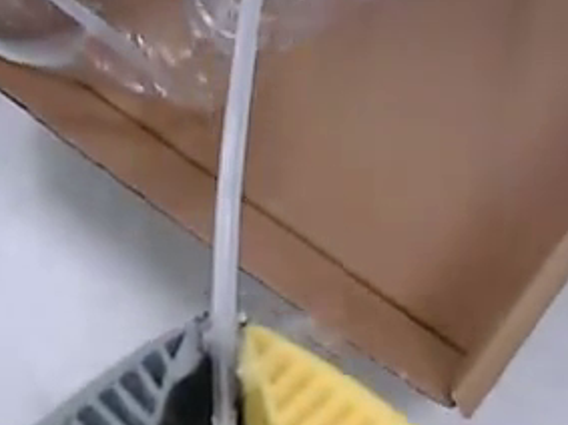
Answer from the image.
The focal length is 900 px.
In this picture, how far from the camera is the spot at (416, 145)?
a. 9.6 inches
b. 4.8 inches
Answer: a. 9.6 inches
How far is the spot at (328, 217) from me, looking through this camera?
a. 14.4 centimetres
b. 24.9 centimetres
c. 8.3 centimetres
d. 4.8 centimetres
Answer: b. 24.9 centimetres
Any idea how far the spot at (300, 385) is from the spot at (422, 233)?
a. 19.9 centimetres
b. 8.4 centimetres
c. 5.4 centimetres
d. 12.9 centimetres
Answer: d. 12.9 centimetres
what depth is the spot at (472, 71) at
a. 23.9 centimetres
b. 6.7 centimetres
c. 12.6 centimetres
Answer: a. 23.9 centimetres
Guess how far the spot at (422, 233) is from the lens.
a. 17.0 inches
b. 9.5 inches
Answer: b. 9.5 inches
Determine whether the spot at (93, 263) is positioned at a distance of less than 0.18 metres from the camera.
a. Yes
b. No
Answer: b. No
